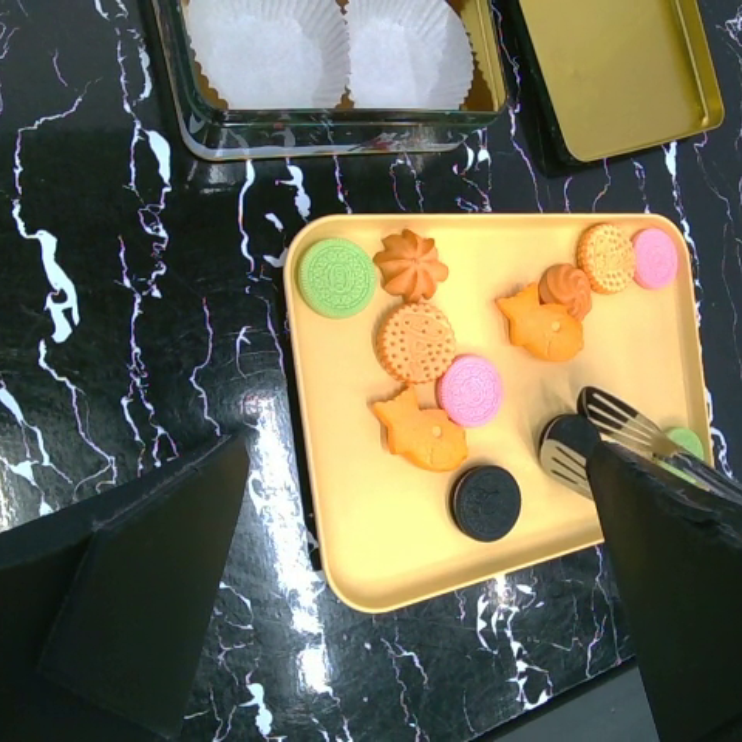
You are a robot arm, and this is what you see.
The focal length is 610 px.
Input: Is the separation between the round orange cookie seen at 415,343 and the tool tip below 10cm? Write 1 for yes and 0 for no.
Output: 0
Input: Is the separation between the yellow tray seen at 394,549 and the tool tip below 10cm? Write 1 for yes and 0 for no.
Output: 0
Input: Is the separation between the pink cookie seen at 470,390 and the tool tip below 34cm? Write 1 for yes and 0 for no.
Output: 1
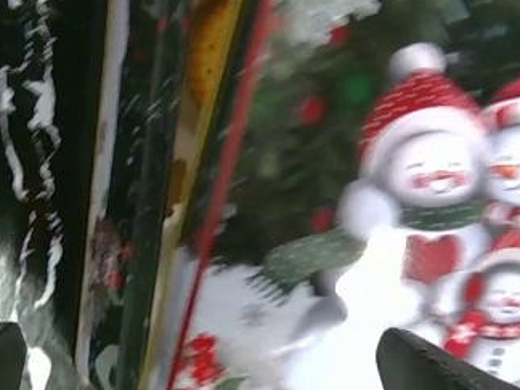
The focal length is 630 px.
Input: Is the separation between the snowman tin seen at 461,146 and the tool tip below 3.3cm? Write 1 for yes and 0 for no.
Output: 0
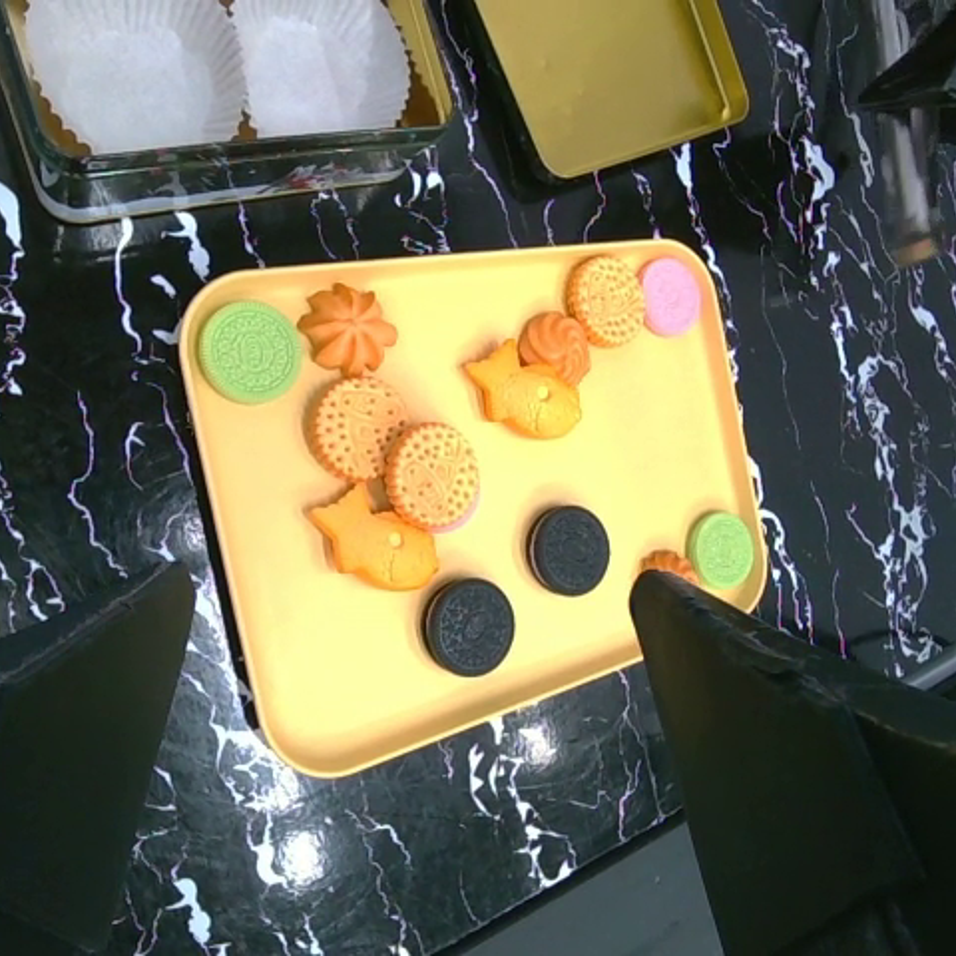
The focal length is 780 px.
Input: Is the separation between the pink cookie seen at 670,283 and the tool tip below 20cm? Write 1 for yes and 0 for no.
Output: 0
